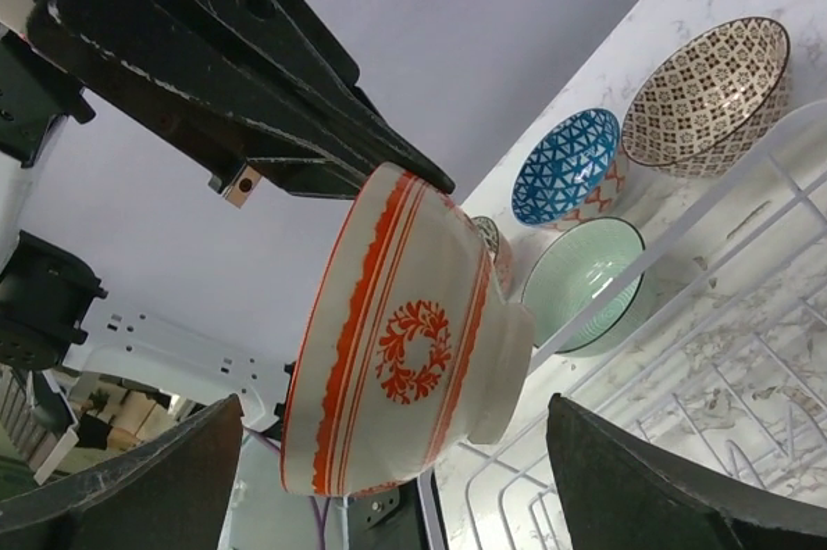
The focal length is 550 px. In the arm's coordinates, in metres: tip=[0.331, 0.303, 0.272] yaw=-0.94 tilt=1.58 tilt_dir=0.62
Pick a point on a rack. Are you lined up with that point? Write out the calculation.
Rack: pixel (731, 378)
Where the gripper would land if lowered straight down: (441, 432)
Gap right in the picture ~ 0.021 m
Gap up in the picture ~ 0.121 m
Picture right, in the arm's axes = (cos(yaw), sin(yaw)) = (cos(-0.94), sin(-0.94)) = (0.590, -0.808)
Picture up, in the arm's axes = (-sin(yaw), cos(yaw)) = (0.808, 0.590)
Move = gap right * picture right + gap up * picture up = 0.021 * (0.590, -0.808) + 0.121 * (0.808, 0.590) = (0.110, 0.054) m
New position = tip + move = (0.331, 0.303) + (0.110, 0.054) = (0.441, 0.357) m
Distance to move = sqrt(0.110**2 + 0.054**2) = 0.123 m
Lined up (within 0.02 m)? 0.123 >= 0.02, so no
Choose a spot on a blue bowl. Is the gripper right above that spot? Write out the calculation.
Blue bowl: pixel (565, 167)
Where the gripper would land if lowered straight down: (441, 432)
Gap right in the picture ~ -0.018 m (measured parallel to the ground, though from here the point appears right of the landing spot)
Gap up in the picture ~ 0.382 m
Picture right, in the arm's axes = (cos(yaw), sin(yaw)) = (cos(-0.94), sin(-0.94)) = (0.590, -0.808)
Picture up, in the arm's axes = (-sin(yaw), cos(yaw)) = (0.808, 0.590)
Move = gap right * picture right + gap up * picture up = -0.018 * (0.590, -0.808) + 0.382 * (0.808, 0.590) = (0.298, 0.240) m
New position = tip + move = (0.331, 0.303) + (0.298, 0.240) = (0.629, 0.543) m
Distance to move = sqrt(0.298**2 + 0.240**2) = 0.383 m
Lined up (within 0.02 m)? 0.383 >= 0.02, so no
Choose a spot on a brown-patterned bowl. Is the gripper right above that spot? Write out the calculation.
Brown-patterned bowl: pixel (719, 93)
Where the gripper would land if lowered straight down: (441, 432)
Gap right in the picture ~ 0.112 m
Gap up in the picture ~ 0.332 m
Picture right, in the arm's axes = (cos(yaw), sin(yaw)) = (cos(-0.94), sin(-0.94)) = (0.590, -0.808)
Picture up, in the arm's axes = (-sin(yaw), cos(yaw)) = (0.808, 0.590)
Move = gap right * picture right + gap up * picture up = 0.112 * (0.590, -0.808) + 0.332 * (0.808, 0.590) = (0.334, 0.105) m
New position = tip + move = (0.331, 0.303) + (0.334, 0.105) = (0.665, 0.408) m
Distance to move = sqrt(0.334**2 + 0.105**2) = 0.350 m
Lined up (within 0.02 m)? 0.350 >= 0.02, so no
